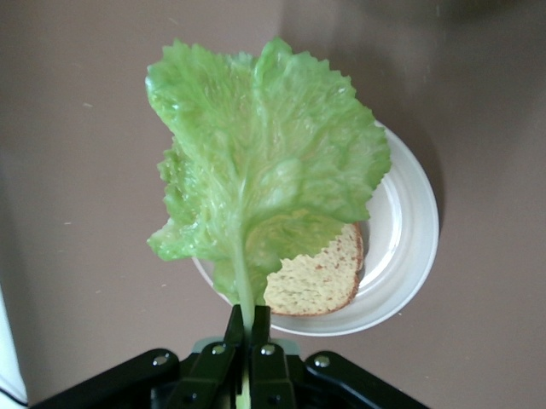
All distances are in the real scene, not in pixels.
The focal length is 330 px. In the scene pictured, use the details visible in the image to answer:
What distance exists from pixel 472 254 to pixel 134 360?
0.238 metres

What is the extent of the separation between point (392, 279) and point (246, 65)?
188 millimetres

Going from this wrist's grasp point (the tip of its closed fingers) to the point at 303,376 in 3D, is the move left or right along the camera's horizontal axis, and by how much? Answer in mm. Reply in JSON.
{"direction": "right", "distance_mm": 20}

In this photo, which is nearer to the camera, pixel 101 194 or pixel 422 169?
pixel 422 169

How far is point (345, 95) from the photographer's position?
150 mm

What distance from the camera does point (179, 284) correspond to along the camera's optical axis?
1.124 feet

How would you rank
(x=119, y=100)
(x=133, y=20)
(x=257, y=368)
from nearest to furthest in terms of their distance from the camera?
(x=257, y=368) → (x=133, y=20) → (x=119, y=100)

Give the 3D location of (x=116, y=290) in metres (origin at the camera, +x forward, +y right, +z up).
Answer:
(0.375, -0.181, -0.097)

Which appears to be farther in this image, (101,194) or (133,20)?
(101,194)

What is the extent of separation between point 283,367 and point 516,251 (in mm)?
215

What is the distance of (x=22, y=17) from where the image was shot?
0.280 meters

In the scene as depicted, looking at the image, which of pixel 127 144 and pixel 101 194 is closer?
pixel 127 144

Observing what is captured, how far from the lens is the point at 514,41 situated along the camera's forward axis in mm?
193

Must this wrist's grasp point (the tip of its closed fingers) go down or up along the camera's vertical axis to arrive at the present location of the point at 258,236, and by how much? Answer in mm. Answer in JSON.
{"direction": "up", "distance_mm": 45}

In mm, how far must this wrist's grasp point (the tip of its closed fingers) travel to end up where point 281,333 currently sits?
174

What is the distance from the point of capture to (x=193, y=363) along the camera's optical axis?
0.115 m

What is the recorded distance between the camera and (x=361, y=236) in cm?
23.8

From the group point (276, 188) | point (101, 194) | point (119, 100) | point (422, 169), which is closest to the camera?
point (276, 188)

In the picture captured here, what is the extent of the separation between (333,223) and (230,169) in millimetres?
56

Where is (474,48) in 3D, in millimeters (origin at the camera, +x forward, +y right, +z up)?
(199, 122, 96)

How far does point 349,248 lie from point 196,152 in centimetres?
14.0

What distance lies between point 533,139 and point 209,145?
205 millimetres

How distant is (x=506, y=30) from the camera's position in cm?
19.2

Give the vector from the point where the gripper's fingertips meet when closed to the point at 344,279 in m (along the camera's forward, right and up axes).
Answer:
(0.088, 0.064, 0.003)

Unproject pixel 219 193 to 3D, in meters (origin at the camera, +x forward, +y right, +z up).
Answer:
(0.146, -0.024, 0.005)

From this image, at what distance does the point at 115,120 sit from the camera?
291 millimetres

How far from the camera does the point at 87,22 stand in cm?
26.5
